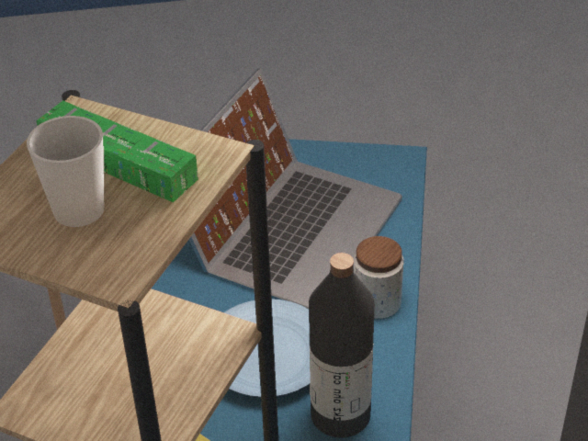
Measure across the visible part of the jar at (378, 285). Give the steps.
Real size ≈ 13.1 cm
Opposite edges: (378, 236), (378, 318)
Size in the image = 318 - 236 = 82 px
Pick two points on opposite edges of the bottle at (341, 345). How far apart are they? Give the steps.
Real size ≈ 8.4 cm
Opposite edges: (310, 345), (372, 345)
Size in the image = 372 - 310 = 62 px
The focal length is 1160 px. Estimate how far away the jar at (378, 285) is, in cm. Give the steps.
Distance from the camera = focal length × real size / size in the image = 1160 × 13.1 / 82 = 185.3 cm
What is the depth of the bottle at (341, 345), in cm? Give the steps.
Distance from the camera = focal length × real size / size in the image = 1160 × 8.4 / 62 = 157.2 cm
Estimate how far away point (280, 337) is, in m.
1.808
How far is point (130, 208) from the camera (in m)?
1.171
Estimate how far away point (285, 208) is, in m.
2.020
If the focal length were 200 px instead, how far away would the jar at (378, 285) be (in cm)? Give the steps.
Distance from the camera = focal length × real size / size in the image = 200 × 13.1 / 82 = 32.0 cm
